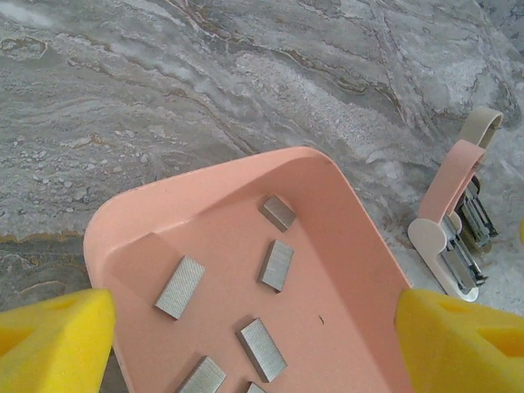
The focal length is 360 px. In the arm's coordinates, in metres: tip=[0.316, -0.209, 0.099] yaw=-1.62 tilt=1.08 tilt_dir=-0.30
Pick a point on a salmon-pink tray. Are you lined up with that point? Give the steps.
Salmon-pink tray: pixel (355, 229)
Spot straight below the gripper: (177, 348)
Gap right in the image ≈ 0.079 m
Gap up in the image ≈ 0.057 m
Image right, in the arm's axes = (cos(yaw), sin(yaw)) = (cos(-1.62), sin(-1.62)) = (-0.049, -0.999)
Image up, in the arm's axes = (-sin(yaw), cos(yaw)) = (0.999, -0.049)
Move = gap right * image right + gap up * image up = 0.079 * (-0.049, -0.999) + 0.057 * (0.999, -0.049) = (0.053, -0.082) m
New position = tip + move = (0.316, -0.209) + (0.053, -0.082) = (0.369, -0.291) m
Distance to move = sqrt(0.053^2 + (-0.082)^2) = 0.098 m
Lined up (within 0.02 m)? 0.098 >= 0.02, so no
